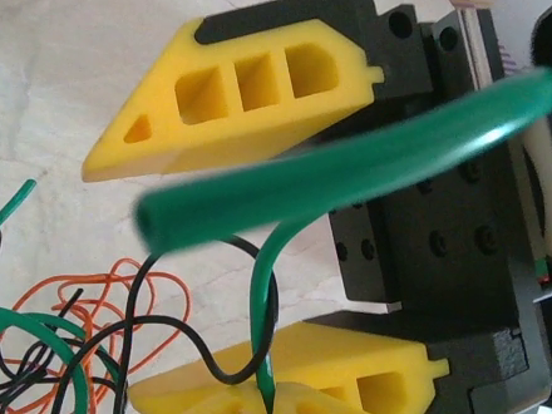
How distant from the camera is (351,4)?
104 millimetres

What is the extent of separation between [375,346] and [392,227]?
0.140 ft

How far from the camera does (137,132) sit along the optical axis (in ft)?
0.328

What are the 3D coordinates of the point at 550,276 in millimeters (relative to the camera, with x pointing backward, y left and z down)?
(-113, -63, 16)

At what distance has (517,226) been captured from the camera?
110 millimetres

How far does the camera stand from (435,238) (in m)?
0.125

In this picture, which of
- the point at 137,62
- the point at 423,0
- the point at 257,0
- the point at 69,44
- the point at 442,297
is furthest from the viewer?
the point at 423,0

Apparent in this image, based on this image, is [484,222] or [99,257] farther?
[99,257]

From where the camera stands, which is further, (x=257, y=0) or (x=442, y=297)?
(x=257, y=0)

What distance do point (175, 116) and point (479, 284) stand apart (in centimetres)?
7.8

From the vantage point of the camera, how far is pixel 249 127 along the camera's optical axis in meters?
0.100

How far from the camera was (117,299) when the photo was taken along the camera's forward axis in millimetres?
254

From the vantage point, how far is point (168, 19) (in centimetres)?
33.4

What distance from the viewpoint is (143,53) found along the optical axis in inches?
12.34

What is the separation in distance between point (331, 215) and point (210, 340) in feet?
0.472

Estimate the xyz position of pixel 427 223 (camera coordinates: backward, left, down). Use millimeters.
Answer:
(-126, -38, 4)

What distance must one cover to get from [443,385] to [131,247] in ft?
0.661

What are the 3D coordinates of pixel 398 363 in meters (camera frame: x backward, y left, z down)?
(-0.101, -0.025, 0.032)

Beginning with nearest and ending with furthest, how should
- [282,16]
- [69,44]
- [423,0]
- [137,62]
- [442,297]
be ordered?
[282,16] → [442,297] → [69,44] → [137,62] → [423,0]

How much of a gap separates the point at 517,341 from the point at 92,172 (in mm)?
98

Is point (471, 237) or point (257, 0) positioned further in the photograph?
point (257, 0)

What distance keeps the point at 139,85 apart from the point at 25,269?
174mm

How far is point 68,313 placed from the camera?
0.238 metres
